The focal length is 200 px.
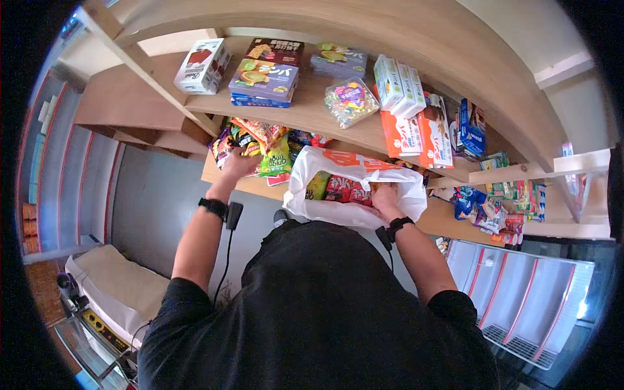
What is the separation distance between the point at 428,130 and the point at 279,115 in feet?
1.31

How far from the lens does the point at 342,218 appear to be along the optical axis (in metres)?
0.57

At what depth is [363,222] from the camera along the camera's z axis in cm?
56.0

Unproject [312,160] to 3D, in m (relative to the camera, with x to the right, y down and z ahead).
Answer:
(-0.020, -0.087, 0.516)

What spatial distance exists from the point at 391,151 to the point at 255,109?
14.46 inches

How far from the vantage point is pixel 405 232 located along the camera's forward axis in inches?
18.63

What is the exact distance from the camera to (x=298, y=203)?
1.782 ft

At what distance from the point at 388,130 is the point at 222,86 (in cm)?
49.0

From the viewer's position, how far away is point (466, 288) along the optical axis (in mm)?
1557

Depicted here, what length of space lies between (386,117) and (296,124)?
0.24 metres

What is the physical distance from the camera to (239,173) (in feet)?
1.60

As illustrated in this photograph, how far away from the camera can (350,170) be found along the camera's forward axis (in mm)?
580

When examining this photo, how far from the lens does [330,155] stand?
2.018ft

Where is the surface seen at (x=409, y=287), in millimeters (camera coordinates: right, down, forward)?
(260, 271, 492)

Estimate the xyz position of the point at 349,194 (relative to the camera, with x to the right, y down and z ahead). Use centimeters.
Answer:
(10.6, 0.3, 72.6)

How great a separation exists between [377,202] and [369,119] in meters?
0.24

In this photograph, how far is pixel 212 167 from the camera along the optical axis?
735 millimetres
